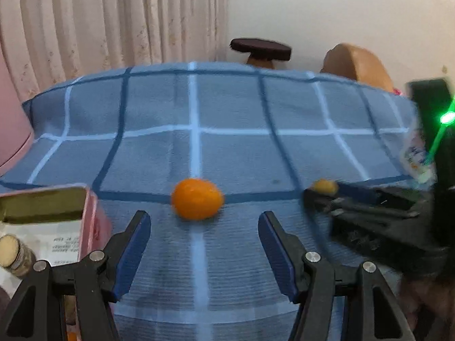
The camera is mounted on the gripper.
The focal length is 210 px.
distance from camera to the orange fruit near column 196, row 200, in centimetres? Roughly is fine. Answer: About 16 cm
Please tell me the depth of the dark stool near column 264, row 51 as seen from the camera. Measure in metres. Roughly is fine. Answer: About 1.69 m
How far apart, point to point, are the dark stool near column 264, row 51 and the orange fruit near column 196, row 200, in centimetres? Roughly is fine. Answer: About 194 cm
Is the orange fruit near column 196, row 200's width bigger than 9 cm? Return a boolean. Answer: False
